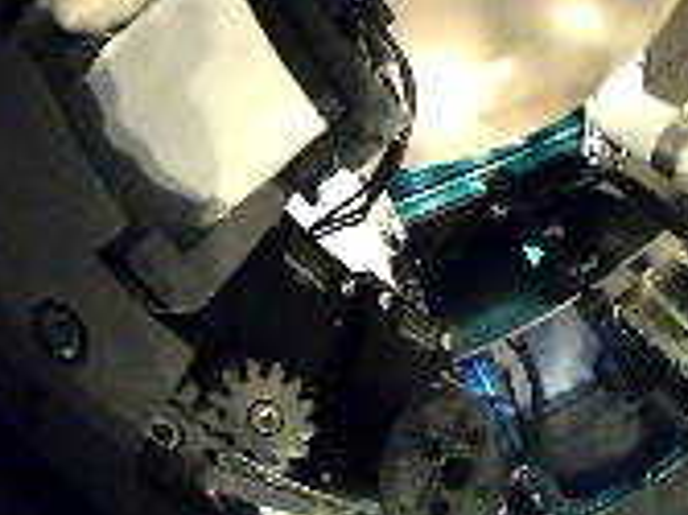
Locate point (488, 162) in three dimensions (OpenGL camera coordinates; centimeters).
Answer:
(19.6, 11.8, -39.7)

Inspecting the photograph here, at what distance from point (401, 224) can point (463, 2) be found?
32.2 cm

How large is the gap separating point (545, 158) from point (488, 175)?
4.10 inches

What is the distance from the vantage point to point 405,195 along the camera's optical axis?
42.4 centimetres

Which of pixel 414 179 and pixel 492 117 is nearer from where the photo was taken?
pixel 492 117

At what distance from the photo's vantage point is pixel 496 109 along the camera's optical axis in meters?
0.26

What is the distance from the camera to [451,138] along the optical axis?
28.5cm

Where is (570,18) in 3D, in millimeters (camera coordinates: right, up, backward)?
(215, 206, -182)

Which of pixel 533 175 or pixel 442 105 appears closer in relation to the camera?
pixel 442 105

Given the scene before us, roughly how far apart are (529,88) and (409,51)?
14.2cm

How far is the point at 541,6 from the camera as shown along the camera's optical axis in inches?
6.87

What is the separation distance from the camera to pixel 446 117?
10.47 inches

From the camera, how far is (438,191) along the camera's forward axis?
42.6cm

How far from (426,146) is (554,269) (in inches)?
9.63

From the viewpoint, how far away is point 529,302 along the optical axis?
372 mm

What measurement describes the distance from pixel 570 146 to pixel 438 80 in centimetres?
31.4

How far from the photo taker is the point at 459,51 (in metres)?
0.21

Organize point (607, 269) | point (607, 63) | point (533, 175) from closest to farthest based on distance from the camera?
1. point (607, 63)
2. point (607, 269)
3. point (533, 175)

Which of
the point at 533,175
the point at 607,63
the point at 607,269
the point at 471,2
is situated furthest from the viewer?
the point at 533,175

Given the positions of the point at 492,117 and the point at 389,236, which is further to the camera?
the point at 389,236

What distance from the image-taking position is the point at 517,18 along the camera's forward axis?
0.19 m

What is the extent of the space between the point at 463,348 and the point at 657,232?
0.29 metres

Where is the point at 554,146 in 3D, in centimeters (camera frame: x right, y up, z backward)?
(31.3, 13.9, -38.9)
